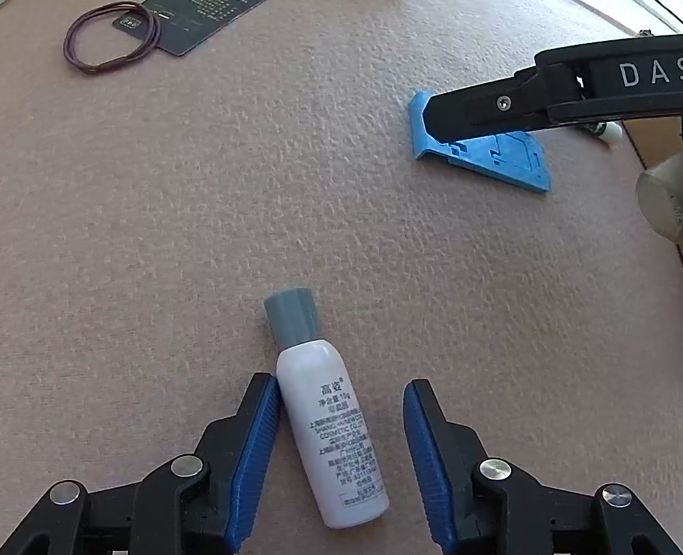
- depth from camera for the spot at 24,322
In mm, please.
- The spot at 24,322 is at a depth of 102mm.
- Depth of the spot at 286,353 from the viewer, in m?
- The range from the camera to the spot at 286,353 is 0.118m.
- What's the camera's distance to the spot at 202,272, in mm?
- Looking through the camera, the spot at 202,272 is about 124mm away.
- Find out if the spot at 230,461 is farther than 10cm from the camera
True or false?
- False
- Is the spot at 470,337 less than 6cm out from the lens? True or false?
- False
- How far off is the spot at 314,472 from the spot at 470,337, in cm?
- The vector from the spot at 470,337 to the spot at 314,472 has a length of 7.2cm.
